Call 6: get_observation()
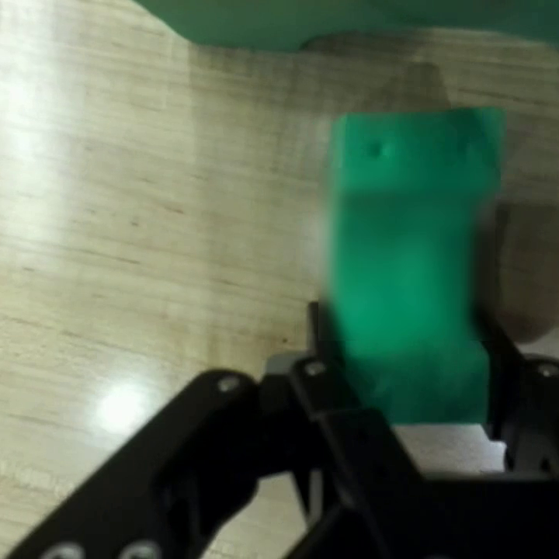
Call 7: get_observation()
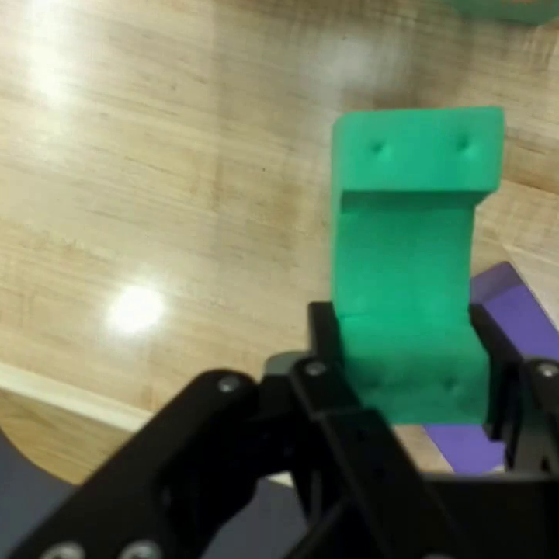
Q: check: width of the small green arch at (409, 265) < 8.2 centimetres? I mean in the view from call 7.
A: yes
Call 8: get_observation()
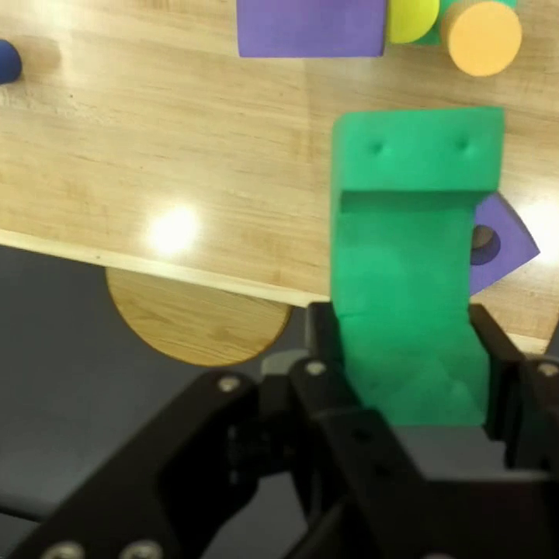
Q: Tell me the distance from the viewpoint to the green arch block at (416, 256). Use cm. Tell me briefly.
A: 15.3 centimetres or so.
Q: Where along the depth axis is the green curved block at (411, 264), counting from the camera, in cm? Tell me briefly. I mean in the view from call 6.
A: Estimated at 13.5 centimetres.
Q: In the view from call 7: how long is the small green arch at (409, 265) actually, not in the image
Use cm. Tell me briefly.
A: 7.7 centimetres.
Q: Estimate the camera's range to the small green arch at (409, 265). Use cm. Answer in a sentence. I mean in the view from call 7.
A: It's roughly 15.2 centimetres from the lens.
